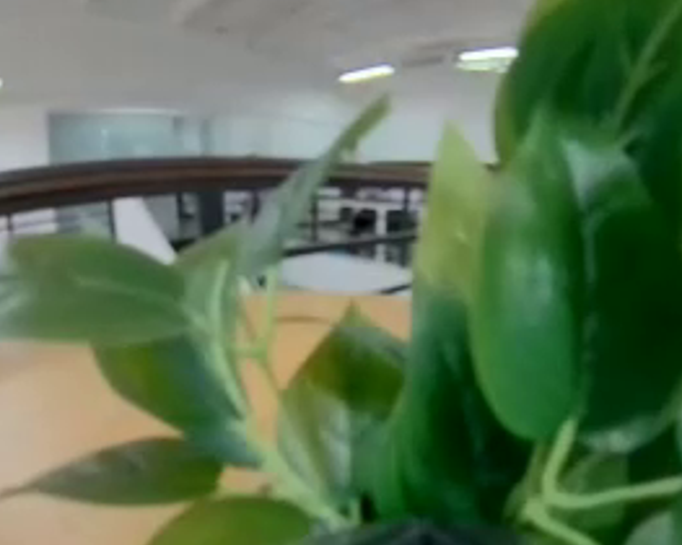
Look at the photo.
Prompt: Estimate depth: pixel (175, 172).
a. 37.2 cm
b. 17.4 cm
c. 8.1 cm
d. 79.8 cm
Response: d. 79.8 cm

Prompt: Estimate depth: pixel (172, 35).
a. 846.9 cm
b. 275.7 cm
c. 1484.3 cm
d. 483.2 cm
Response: d. 483.2 cm

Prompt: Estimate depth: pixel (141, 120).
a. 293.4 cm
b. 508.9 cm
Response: b. 508.9 cm

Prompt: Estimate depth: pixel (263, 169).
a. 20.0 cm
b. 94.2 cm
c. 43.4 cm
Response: b. 94.2 cm

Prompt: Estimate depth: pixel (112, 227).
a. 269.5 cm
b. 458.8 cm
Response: b. 458.8 cm

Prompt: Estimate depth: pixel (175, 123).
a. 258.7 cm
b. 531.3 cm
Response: b. 531.3 cm

